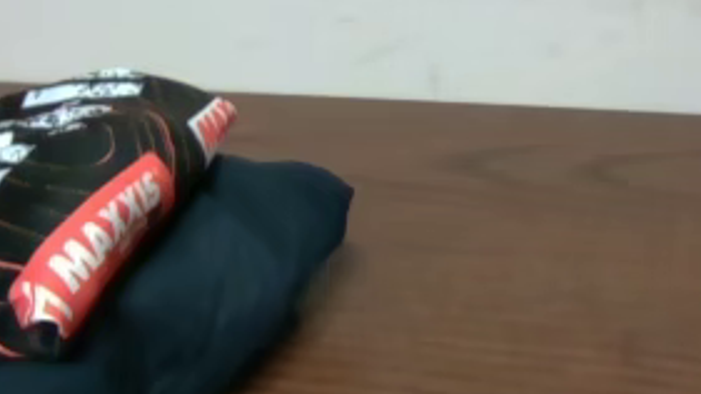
please estimate depth for the point at column 260, row 307
I need it in cm. Leave out the unit. Answer: 32.0
What is the distance between the camera and the point at column 96, row 86, in cm? Leave out the unit. Answer: 36.6
Check: the point at column 278, row 51 nearer than 40 cm to camera? (Y/N) Answer: N
Is the point at column 140, row 330 nearer the camera than the point at column 26, row 21 is? (Y/N) Answer: Y
Please give distance of the point at column 140, row 330 from the point at column 480, row 128. I need it in cm. Leave out the unit. Answer: 35.1
